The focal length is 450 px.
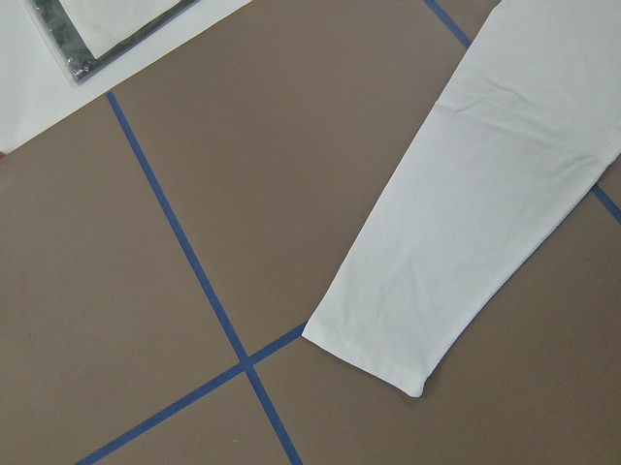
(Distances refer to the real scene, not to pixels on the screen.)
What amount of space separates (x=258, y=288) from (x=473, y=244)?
231 mm

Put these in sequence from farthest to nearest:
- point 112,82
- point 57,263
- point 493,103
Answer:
point 112,82 > point 57,263 > point 493,103

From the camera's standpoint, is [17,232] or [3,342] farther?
[17,232]

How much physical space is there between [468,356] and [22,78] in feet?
2.652

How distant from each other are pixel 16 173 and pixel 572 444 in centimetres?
69.6

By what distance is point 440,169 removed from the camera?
19.32 inches

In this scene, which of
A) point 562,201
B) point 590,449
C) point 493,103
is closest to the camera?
point 590,449

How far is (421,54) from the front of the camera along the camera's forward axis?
1.739ft

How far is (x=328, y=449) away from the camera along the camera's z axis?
0.438 m

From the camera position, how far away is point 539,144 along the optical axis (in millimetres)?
479

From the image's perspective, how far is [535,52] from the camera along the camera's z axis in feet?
1.660

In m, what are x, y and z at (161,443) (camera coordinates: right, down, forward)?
(-0.154, 0.215, 0.465)

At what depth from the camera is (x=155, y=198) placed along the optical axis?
0.540 metres

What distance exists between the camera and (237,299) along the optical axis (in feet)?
1.612

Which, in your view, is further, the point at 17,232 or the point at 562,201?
the point at 17,232

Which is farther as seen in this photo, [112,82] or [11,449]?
[112,82]

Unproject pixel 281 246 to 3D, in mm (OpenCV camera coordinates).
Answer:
(-32, 13, 498)

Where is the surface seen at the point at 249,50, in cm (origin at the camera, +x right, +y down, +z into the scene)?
(-7.7, -23.3, 57.0)

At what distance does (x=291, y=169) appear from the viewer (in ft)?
1.706

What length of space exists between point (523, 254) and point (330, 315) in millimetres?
205

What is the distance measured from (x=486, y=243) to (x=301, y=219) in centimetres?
19.7

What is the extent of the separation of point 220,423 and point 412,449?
19.2cm

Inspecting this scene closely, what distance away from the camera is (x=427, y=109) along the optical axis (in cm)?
51.1
